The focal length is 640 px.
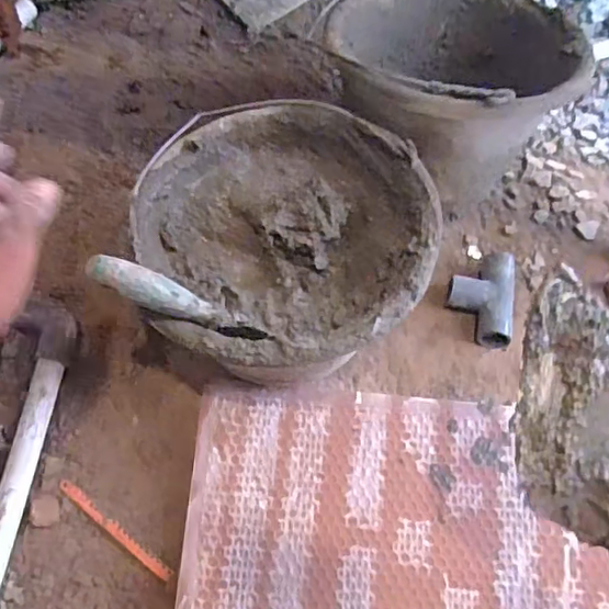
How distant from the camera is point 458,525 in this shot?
58.4cm

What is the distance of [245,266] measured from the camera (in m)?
0.58

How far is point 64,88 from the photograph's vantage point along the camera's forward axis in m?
0.78

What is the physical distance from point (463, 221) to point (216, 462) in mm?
399

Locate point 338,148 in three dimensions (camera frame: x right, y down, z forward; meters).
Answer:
(0.029, -0.139, 0.591)

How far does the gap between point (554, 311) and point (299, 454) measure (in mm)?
295

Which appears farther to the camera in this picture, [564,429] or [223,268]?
[223,268]

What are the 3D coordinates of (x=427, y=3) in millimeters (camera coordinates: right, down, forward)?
(133, -329, 743)

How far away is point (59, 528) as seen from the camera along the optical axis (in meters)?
0.58

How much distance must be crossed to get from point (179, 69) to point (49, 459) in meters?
0.50

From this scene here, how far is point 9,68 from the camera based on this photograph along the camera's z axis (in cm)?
77.7

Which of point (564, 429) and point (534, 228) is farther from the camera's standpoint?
point (534, 228)

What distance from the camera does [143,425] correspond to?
0.62m

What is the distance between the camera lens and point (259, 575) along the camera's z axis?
550 millimetres

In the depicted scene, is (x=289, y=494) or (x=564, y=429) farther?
(x=289, y=494)

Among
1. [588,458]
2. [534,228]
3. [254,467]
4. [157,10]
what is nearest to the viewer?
[588,458]

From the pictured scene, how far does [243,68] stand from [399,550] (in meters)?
0.60

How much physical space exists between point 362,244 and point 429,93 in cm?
14.5

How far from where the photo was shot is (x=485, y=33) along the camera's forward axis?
0.74m

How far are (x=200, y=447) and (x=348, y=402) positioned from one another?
14.9 centimetres

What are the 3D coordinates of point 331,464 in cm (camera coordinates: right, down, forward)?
(2.5, 15.1, 59.5)

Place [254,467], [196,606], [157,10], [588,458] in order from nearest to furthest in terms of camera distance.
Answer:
[588,458]
[196,606]
[254,467]
[157,10]

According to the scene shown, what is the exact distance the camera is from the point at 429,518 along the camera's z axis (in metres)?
0.58
